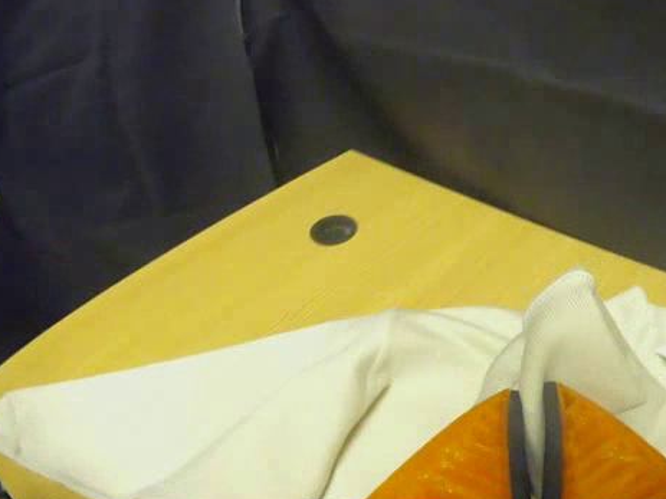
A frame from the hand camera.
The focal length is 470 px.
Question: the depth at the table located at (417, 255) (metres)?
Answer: 0.487

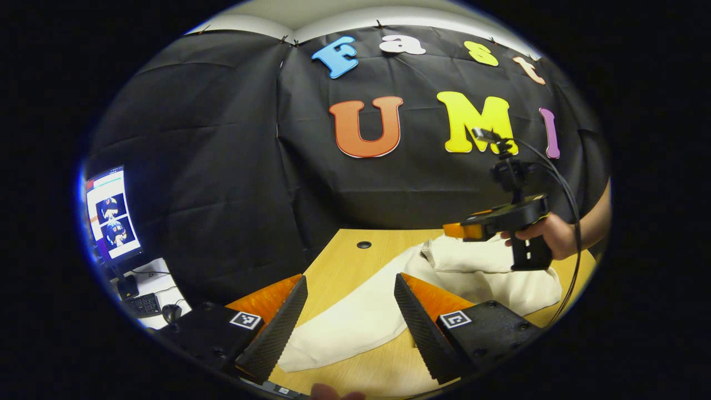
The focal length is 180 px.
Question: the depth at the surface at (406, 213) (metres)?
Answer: 0.695

